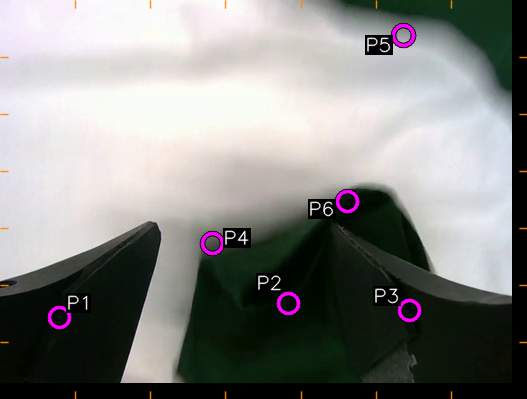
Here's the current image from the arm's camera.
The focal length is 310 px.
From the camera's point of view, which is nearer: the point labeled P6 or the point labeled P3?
the point labeled P3
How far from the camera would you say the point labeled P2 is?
191 millimeters
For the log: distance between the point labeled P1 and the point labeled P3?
83 millimeters
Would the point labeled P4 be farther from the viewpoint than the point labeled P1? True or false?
true
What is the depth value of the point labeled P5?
177 millimeters
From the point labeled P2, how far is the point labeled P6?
72 millimeters
